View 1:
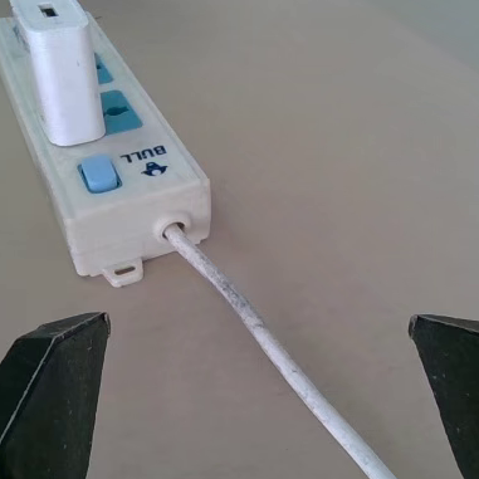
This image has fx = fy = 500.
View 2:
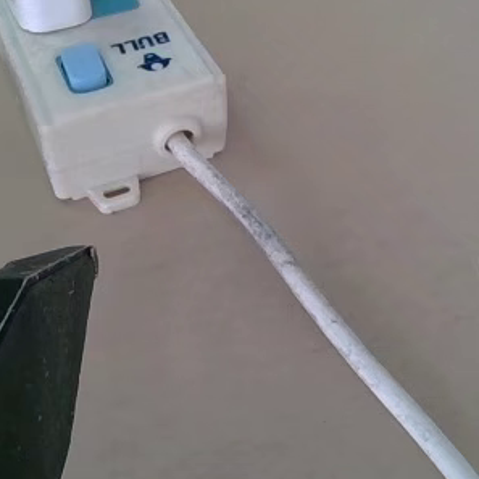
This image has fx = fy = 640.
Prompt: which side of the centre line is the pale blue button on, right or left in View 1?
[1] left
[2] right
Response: [1]

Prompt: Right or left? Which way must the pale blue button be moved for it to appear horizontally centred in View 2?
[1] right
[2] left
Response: [1]

